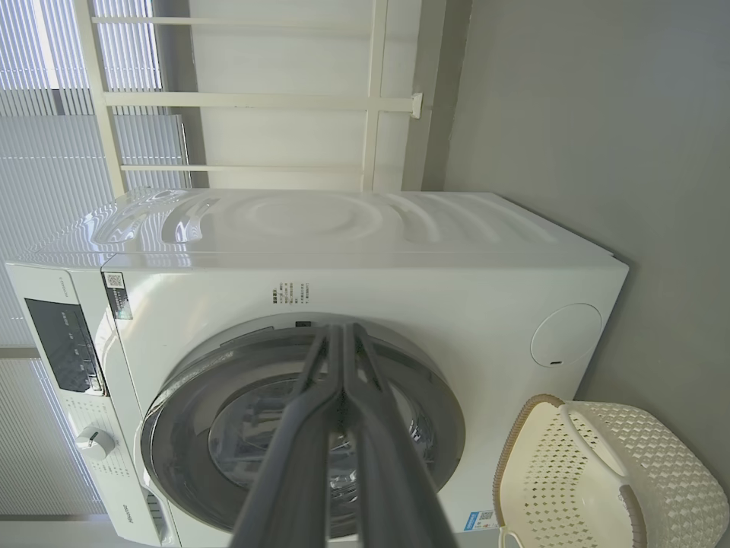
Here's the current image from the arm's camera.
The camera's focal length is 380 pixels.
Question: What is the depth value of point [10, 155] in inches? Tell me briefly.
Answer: Maybe 39.6 inches.

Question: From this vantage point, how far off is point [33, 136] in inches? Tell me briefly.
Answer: That's 39.3 inches.

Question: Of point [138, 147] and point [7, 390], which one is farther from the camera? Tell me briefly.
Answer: Point [7, 390] lies farther out.

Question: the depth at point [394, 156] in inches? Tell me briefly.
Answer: Depth: 45.7 inches.

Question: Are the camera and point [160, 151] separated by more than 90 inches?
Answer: nope

